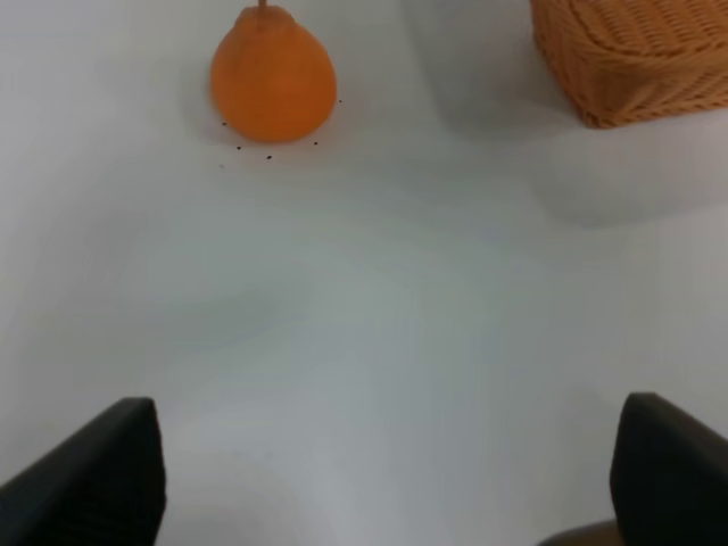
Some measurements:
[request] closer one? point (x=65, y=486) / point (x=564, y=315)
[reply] Point (x=65, y=486).
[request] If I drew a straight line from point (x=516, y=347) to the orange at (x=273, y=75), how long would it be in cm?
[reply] 22.0cm.
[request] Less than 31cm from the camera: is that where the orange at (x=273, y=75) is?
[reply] Nope.
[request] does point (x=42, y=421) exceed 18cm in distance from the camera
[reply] Yep.
